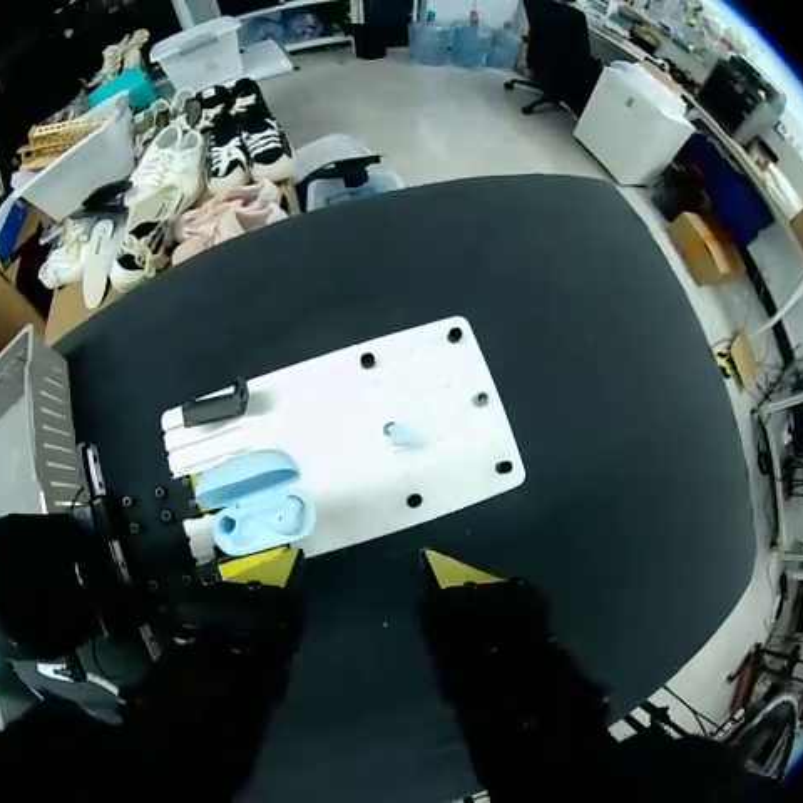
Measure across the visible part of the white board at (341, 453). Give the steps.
Real size ≈ 15.7 cm
Endpoints: (311, 361), (370, 539)
Apparent size = √((370 − 311)² + (539 − 361)²) = 188 px
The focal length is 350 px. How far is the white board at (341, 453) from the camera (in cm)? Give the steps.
Depth = focal length × real size / apparent size = 350 × 15.7 / 188 = 29.2 cm
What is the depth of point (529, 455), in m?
0.288
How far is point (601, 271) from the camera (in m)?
0.322
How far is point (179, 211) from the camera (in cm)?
58.5
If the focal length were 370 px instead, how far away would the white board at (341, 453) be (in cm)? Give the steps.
Depth = focal length × real size / apparent size = 370 × 15.7 / 188 = 30.9 cm
